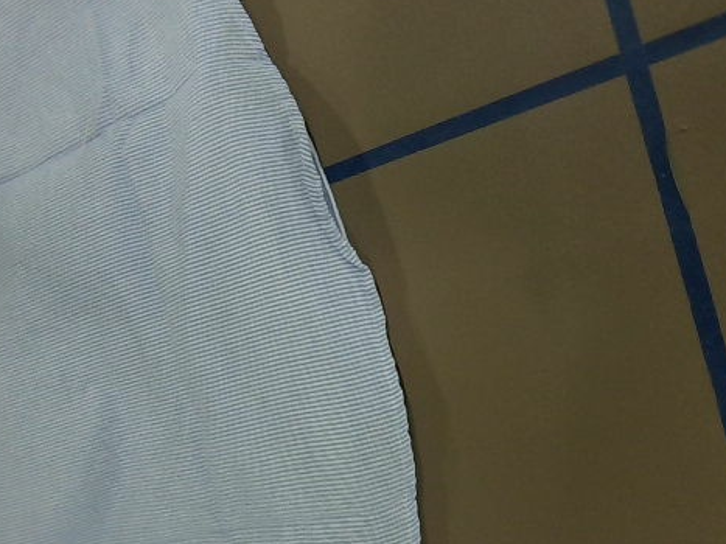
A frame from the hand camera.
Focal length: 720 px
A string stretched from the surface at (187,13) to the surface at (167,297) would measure 168 millimeters.
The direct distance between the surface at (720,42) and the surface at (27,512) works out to 502 millimeters.
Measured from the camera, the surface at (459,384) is 372 millimeters away.
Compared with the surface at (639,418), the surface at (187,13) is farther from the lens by 97 millimeters.
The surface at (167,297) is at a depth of 434 millimeters.
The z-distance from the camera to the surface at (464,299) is 369 millimeters.
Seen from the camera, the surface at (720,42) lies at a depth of 317 millimeters.
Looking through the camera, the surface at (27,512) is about 492 millimeters away.
